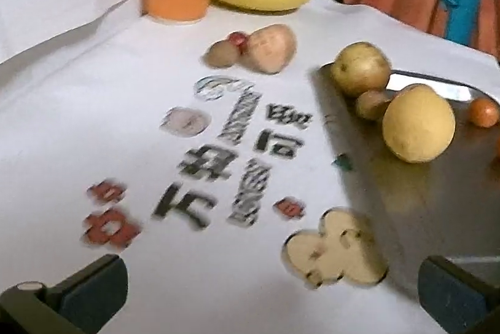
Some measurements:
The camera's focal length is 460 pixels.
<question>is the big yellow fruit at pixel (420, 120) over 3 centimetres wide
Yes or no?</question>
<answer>Yes</answer>
